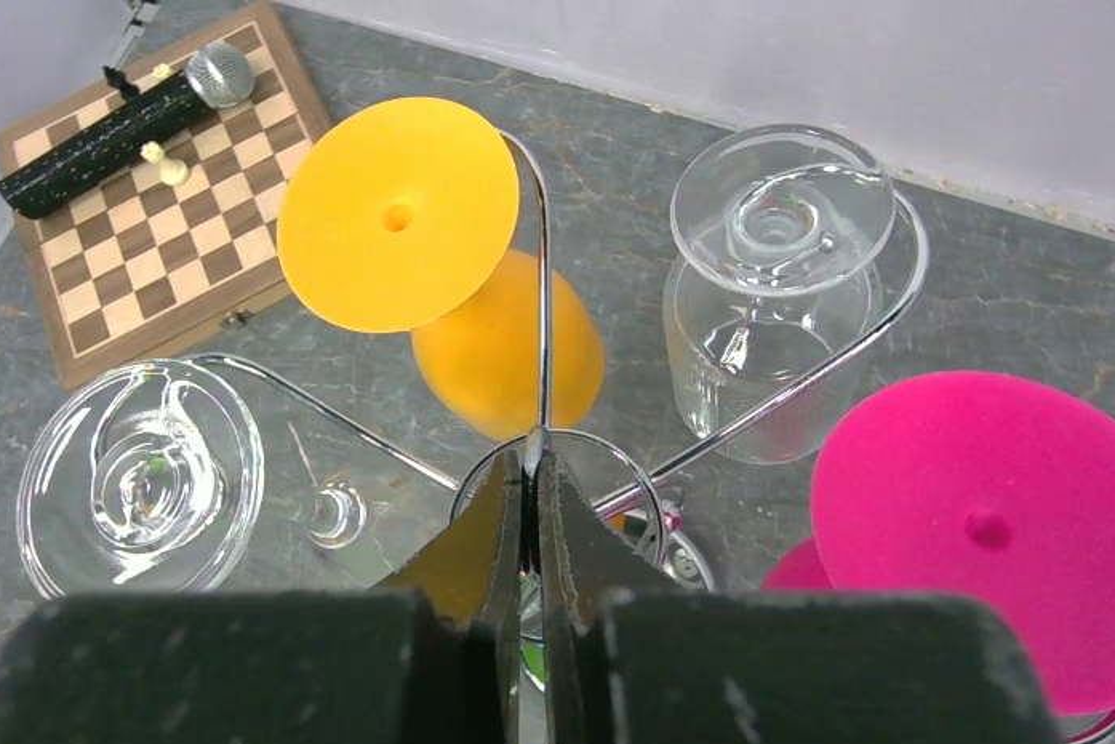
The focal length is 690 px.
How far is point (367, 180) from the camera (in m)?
0.20
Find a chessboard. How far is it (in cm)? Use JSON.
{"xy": [154, 256], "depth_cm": 58.0}
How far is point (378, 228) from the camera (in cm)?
19.6
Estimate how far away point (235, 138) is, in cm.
60.3
